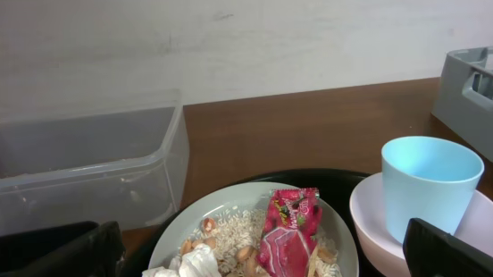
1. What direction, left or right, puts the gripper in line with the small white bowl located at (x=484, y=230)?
Right.
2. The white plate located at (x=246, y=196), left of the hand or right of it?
Left.
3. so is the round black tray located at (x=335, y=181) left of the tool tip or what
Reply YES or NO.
NO.
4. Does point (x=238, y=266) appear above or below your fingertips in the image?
Below.
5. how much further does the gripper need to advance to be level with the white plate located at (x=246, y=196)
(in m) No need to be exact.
0.20 meters.
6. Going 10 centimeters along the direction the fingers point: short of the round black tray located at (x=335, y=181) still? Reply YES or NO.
YES.
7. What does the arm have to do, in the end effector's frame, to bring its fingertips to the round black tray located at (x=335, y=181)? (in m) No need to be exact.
Right 0.08 meters, then down 0.14 meters, then forward 0.22 meters.
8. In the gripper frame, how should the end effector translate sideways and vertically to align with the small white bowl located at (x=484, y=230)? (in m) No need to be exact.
Right 0.18 meters, then down 0.11 meters.
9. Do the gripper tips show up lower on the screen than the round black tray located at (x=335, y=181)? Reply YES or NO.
YES.
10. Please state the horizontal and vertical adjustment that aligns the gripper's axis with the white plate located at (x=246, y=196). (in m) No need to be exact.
Left 0.02 meters, then down 0.14 meters.
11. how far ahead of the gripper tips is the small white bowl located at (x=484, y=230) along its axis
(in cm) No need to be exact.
11 centimeters.
